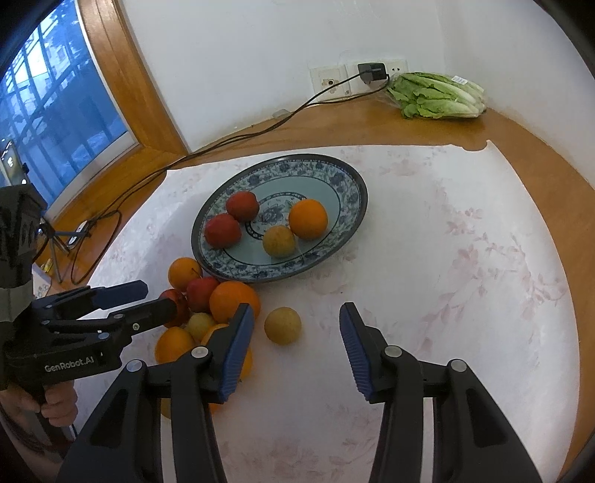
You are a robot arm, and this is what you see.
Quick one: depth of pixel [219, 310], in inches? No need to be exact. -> 6 inches
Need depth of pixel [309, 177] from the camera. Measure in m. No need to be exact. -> 0.24 metres
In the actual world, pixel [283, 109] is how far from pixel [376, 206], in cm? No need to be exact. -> 39 centimetres
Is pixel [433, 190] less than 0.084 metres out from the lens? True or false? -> False
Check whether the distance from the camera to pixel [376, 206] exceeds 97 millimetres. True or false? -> True
